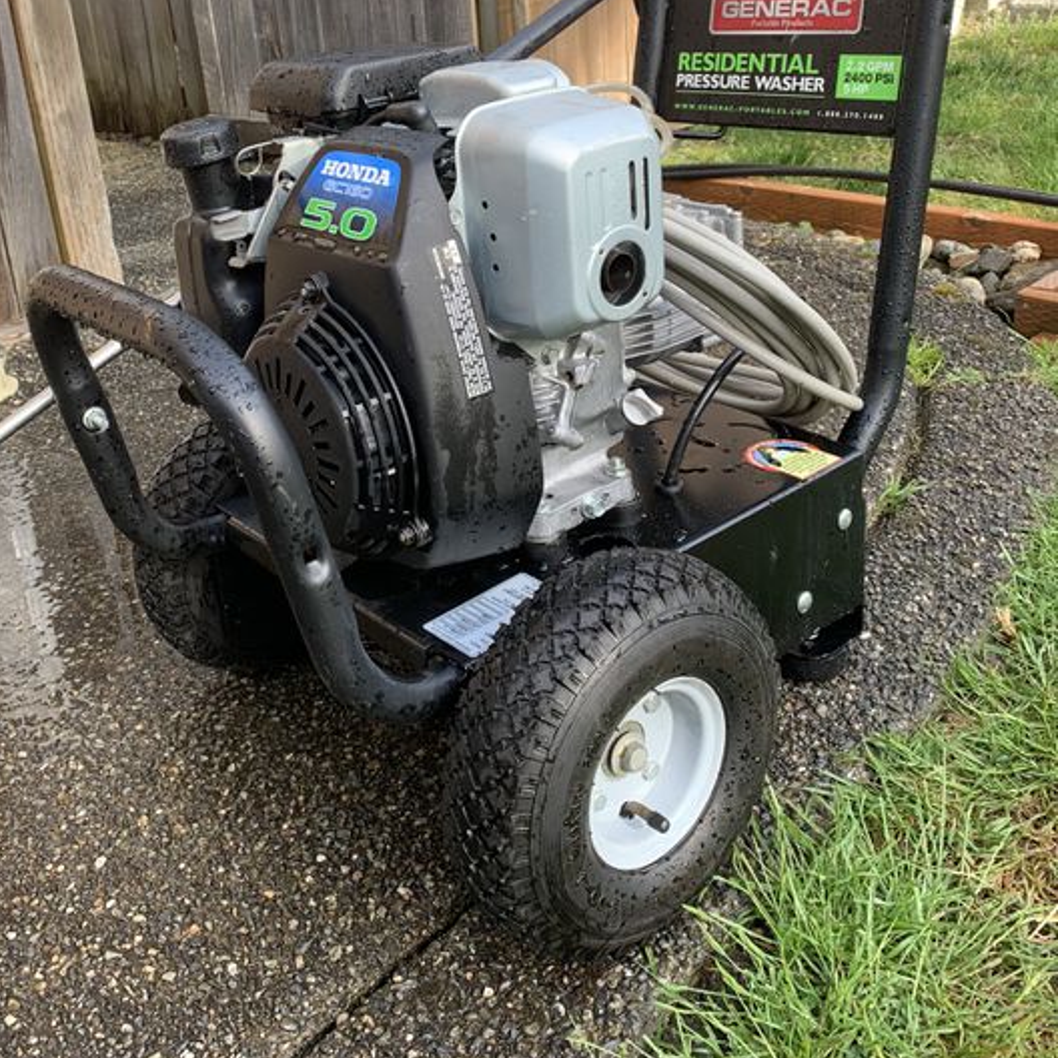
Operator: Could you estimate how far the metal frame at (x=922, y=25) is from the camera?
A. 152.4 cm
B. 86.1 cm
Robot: A. 152.4 cm
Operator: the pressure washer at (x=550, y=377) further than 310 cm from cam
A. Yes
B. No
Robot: B. No
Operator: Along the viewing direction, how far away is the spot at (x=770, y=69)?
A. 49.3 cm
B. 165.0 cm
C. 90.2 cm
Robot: B. 165.0 cm
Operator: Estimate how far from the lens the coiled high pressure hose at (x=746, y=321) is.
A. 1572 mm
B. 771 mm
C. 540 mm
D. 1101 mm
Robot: A. 1572 mm
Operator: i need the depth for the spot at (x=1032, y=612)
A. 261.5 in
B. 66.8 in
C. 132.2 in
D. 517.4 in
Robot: B. 66.8 in
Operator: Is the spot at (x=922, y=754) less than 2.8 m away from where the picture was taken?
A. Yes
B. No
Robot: A. Yes
